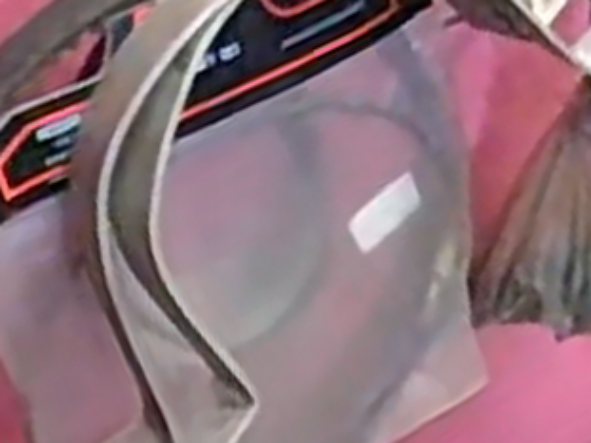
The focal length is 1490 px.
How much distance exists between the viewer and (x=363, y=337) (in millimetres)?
669

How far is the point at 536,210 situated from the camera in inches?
27.93

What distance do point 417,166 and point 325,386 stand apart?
11.0 cm

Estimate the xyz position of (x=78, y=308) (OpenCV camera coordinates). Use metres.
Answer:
(-0.081, 0.033, 0.568)

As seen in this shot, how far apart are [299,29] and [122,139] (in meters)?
0.091

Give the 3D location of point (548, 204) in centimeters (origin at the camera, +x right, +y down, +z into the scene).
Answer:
(12.1, -0.8, 70.7)

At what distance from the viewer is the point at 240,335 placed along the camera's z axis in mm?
628

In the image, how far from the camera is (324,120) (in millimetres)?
606

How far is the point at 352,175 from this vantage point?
2.052 ft

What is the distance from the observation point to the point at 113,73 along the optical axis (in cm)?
52.5

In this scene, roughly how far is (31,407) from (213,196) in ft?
0.349

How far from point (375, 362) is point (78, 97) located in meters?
0.213

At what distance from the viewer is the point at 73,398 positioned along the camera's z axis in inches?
22.98

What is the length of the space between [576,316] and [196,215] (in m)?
0.227

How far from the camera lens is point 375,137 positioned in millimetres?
621

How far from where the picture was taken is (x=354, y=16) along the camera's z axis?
0.581 meters

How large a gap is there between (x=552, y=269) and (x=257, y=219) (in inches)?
7.00

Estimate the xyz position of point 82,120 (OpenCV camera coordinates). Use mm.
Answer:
(-75, -36, 530)
